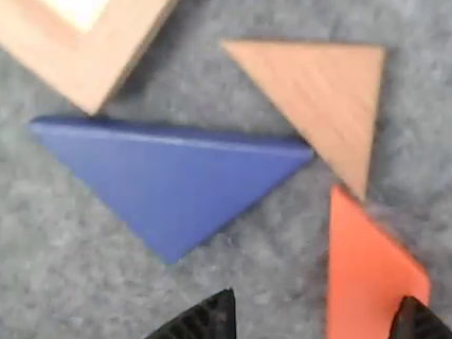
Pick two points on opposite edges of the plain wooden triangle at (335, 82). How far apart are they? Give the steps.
True span ≈ 2.3 cm
Edges: (291, 122), (376, 47)
Apparent span = √((376 − 291)² + (122 − 47)²) = 113 px
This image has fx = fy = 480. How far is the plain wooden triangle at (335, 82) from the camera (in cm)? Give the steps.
Distance from the camera = focal length × true span / apparent span = 480 × 2.3 / 113 = 9.8 cm
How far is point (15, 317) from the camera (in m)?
0.147
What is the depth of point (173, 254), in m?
0.127
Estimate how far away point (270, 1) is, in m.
0.104
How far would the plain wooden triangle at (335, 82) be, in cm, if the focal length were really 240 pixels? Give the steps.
Distance from the camera = focal length × true span / apparent span = 240 × 2.3 / 113 = 4.9 cm
